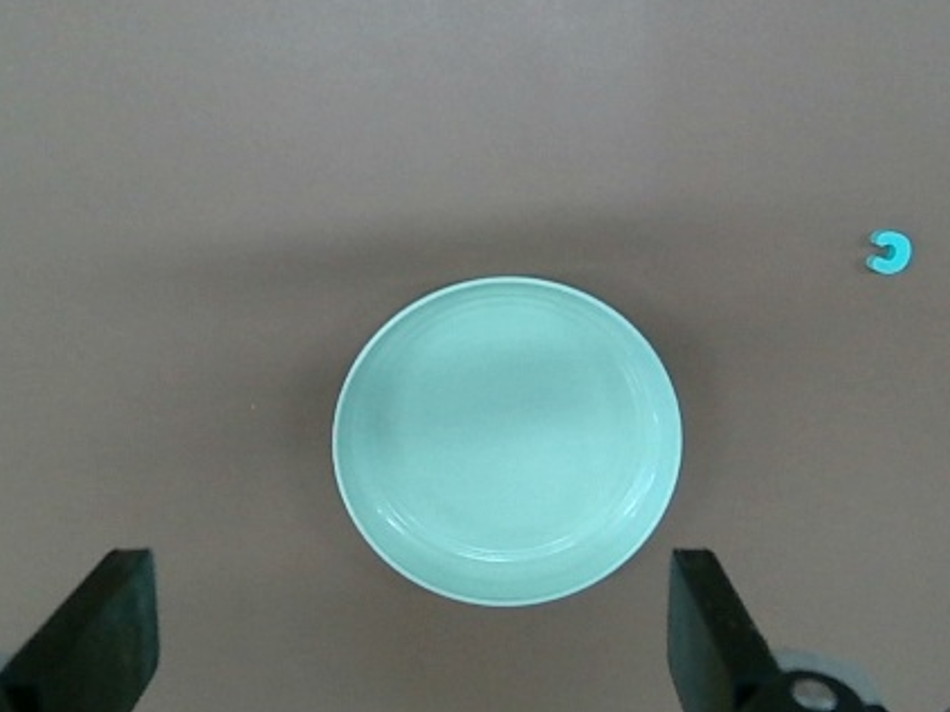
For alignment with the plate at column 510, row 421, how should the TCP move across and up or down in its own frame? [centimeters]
3.4 centimeters to the right / 7.5 centimeters down

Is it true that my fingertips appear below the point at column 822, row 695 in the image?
no

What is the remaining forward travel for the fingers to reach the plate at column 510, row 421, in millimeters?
342 millimeters

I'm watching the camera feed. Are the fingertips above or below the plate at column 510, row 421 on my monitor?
below

